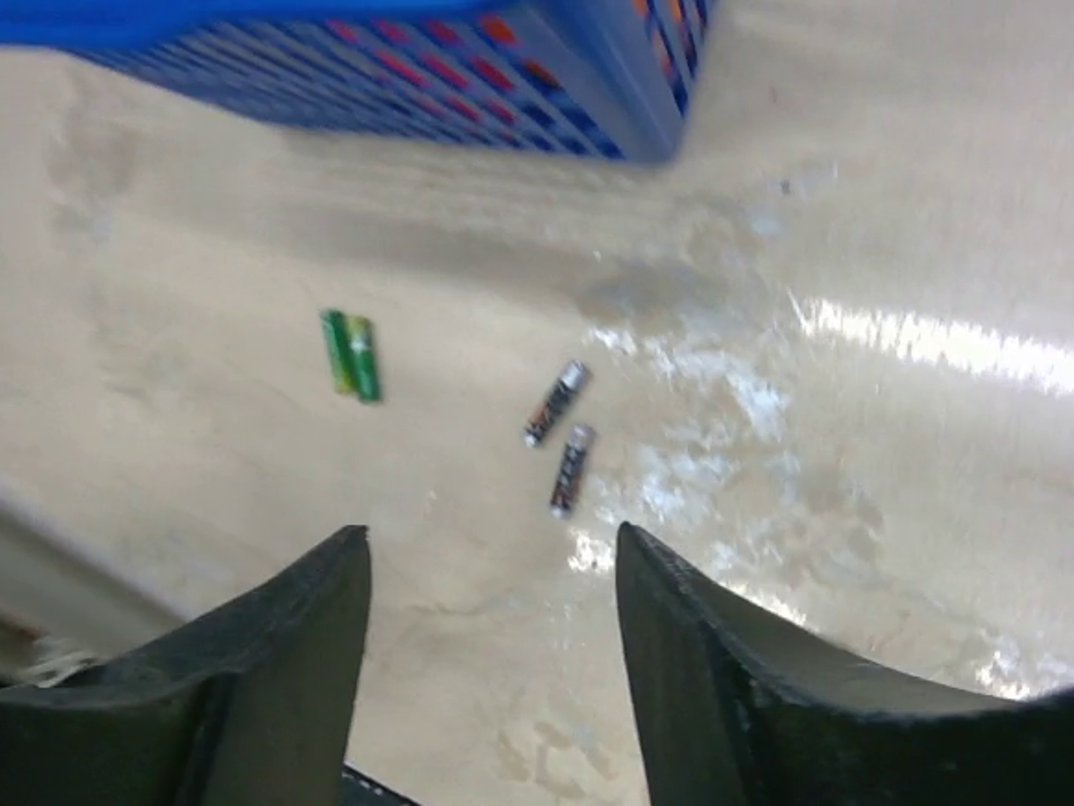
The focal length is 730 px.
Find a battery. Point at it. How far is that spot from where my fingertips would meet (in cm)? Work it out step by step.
Where the fingertips would meet: at (490, 542), depth: about 14.9 cm
Battery: at (570, 379), depth: about 32.1 cm
Ahead = object depth - fingertip depth = 32.1 - 14.9 = 17.2 cm
Right of the fingertips: about 3.4 cm
Down from the fingertips: about -5.1 cm
Total distance = sqrt(ahead^2 + right^2 + down^2) = sqrt(17.2^2 + 3.4^2 + (-5.1)^2) = 18.3 cm
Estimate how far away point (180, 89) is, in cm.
32.6
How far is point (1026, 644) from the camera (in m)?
0.262
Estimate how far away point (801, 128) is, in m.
0.285
